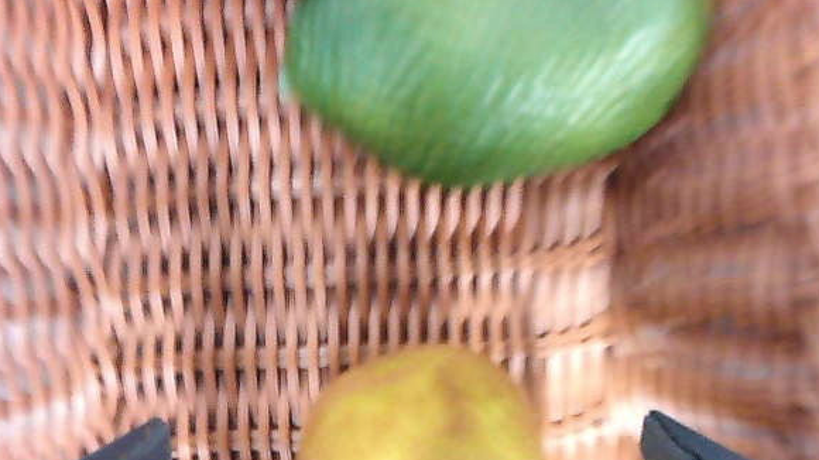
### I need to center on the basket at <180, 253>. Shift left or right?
left

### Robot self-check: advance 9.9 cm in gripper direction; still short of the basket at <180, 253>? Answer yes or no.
no

